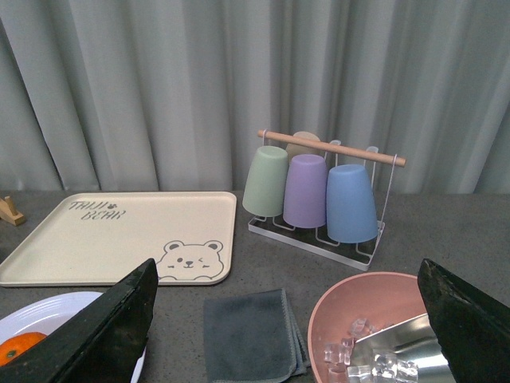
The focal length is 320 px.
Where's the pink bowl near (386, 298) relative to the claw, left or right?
right
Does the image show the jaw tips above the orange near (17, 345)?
yes
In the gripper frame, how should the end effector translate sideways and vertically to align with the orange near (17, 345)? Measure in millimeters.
266 mm left, 241 mm down
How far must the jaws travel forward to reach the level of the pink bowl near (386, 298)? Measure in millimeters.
roughly 197 mm
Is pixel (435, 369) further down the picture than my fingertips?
yes
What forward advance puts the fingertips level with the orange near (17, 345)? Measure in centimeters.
roughly 13.7 cm
